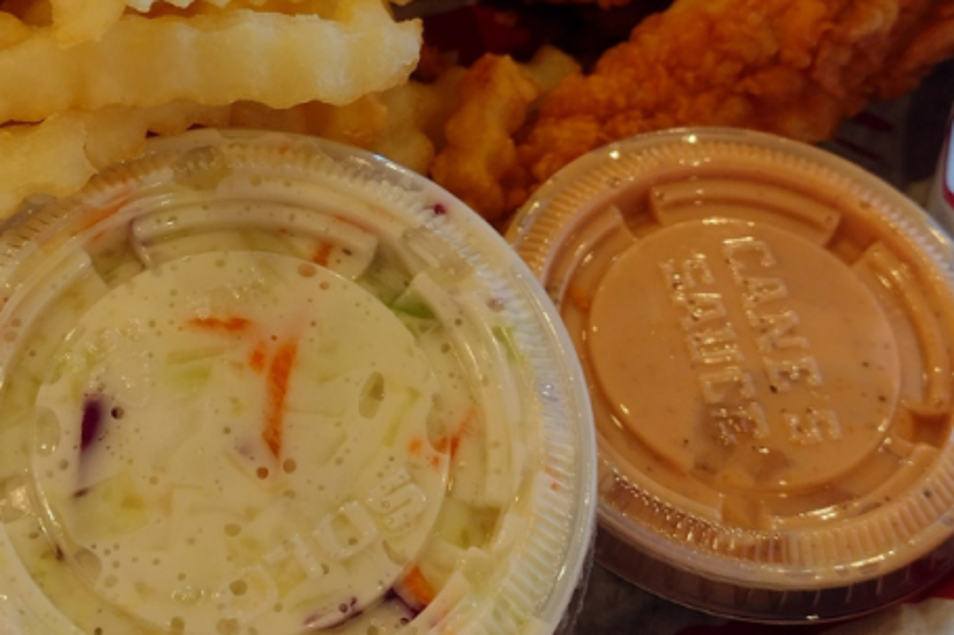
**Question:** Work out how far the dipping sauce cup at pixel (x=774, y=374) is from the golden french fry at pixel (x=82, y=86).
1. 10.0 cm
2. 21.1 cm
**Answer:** 1. 10.0 cm

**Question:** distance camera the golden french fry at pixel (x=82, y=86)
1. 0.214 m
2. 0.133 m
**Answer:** 1. 0.214 m

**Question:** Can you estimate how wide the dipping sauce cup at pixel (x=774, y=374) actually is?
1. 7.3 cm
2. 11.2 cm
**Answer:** 1. 7.3 cm

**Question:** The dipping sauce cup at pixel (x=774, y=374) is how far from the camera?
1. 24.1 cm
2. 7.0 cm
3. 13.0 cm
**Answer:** 1. 24.1 cm

